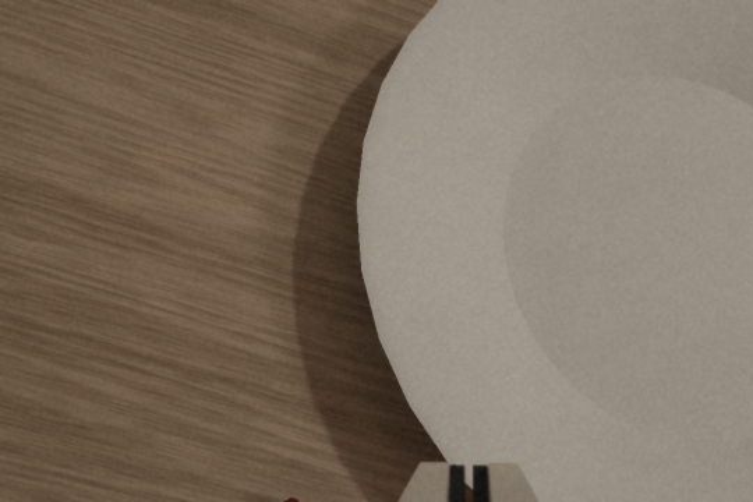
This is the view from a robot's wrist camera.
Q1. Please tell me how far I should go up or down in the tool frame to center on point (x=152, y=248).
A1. Moving 0.004 m up aligns it.

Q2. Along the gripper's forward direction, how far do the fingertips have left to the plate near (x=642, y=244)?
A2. 0.111 m forward.

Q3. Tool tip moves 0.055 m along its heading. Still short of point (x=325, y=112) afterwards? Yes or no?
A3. yes

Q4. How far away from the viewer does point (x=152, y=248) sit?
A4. About 0.196 m from the camera.

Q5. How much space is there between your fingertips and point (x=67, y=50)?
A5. That's about 0.153 m.

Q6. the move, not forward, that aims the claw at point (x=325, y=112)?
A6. 0.036 m left and 0.030 m up.

